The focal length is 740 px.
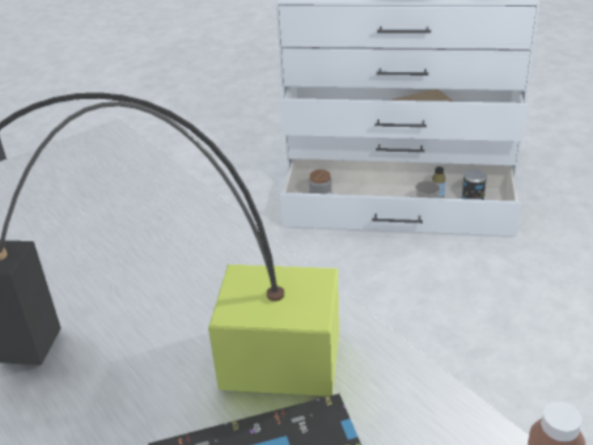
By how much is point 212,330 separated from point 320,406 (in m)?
0.13

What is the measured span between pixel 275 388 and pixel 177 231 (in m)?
0.32

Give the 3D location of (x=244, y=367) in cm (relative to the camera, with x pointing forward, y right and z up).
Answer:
(75.7, -5.3, -14.5)

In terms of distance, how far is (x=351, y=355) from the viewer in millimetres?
814

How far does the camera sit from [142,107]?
0.68m

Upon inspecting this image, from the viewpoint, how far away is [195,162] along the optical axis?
9.179 feet

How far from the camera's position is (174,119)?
2.341 feet

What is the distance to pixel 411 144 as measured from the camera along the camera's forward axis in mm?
2417

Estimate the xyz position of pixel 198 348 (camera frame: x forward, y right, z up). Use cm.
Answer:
(83.4, -10.9, -14.0)

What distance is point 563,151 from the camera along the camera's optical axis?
2732mm

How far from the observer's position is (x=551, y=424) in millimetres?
611

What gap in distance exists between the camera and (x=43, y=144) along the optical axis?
696mm

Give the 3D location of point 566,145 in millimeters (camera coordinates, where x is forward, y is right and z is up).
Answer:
(2761, 1007, 286)

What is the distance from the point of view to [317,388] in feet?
2.50
